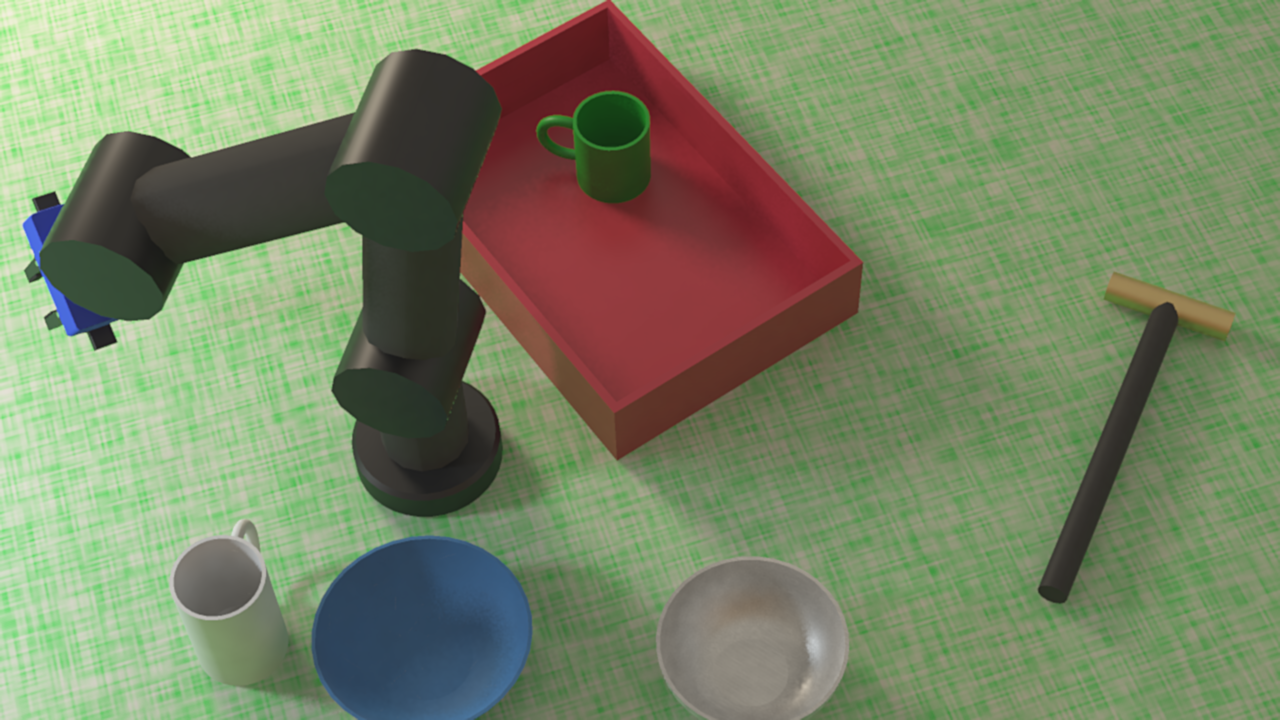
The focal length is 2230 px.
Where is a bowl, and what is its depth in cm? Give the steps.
Location: (752, 642)
Edge pixels: (656, 638), (848, 638)
Size in pixels = 848 - 656 = 192 px
Physical size: about 15.0 cm
Depth = focal length * physical size / size in pixels = 2230 * 15.0 / 192 = 174.2 cm
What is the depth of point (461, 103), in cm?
152.3
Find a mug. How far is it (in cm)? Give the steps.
Location: (606, 145)
Edge pixels: (582, 102), (629, 200)
Size in pixels = sqrt((629 - 582)^2 + (200 - 102)^2) = 109 px
Physical size: about 9.9 cm
Depth = focal length * physical size / size in pixels = 2230 * 9.9 / 109 = 202.5 cm
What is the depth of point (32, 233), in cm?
173.3
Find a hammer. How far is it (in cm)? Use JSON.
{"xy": [1125, 415], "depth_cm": 187.3}
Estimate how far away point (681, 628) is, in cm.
176.9
